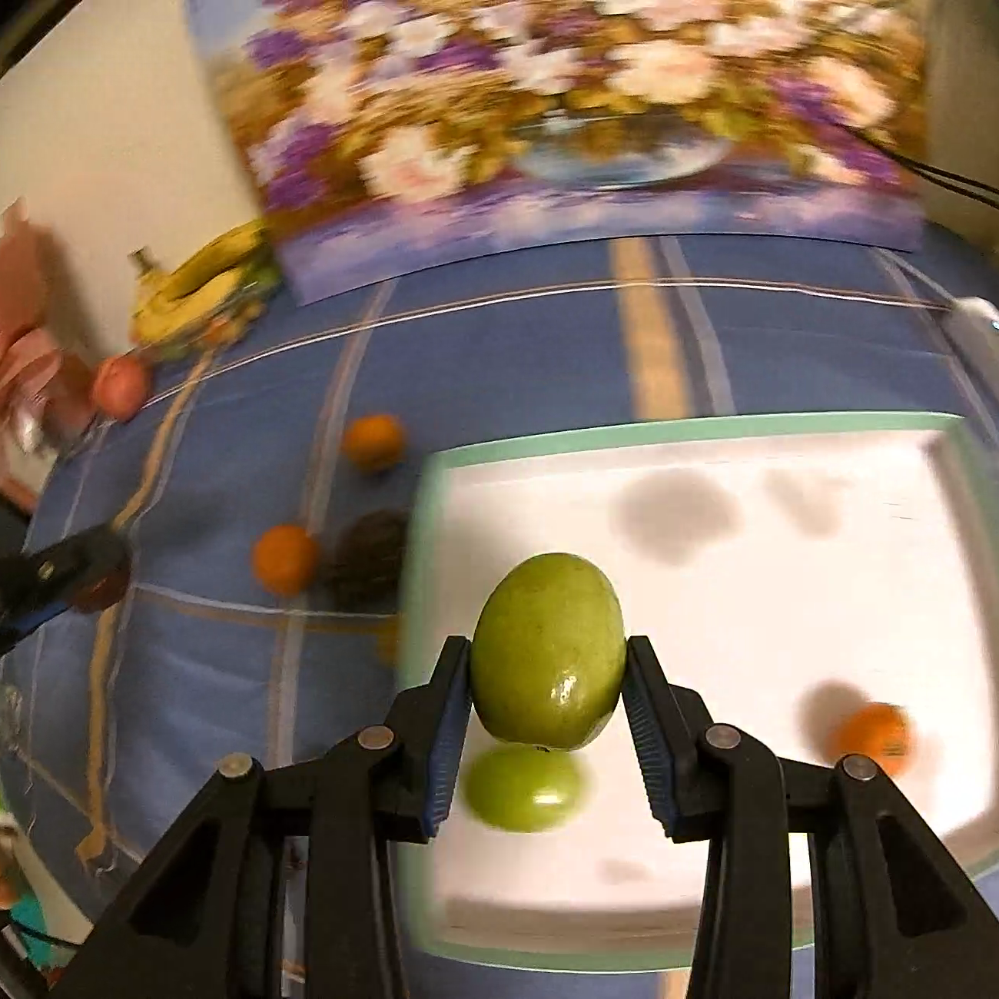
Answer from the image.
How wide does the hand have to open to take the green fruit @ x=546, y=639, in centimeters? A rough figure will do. 4cm.
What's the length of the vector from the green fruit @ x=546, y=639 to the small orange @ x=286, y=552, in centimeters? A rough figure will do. 18cm.
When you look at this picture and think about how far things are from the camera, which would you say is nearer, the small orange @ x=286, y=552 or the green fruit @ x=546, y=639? The green fruit.
